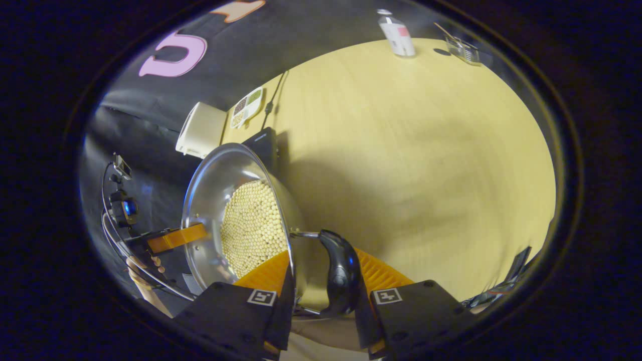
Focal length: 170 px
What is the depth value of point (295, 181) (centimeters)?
It's about 31.8cm away.
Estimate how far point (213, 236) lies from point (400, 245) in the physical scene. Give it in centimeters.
I'd say 33.5cm.
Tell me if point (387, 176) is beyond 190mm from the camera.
Yes.
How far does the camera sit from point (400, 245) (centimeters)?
Depth: 20.7cm.
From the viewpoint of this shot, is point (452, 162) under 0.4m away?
Yes.
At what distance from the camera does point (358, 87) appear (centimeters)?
Looks like 28.5cm.
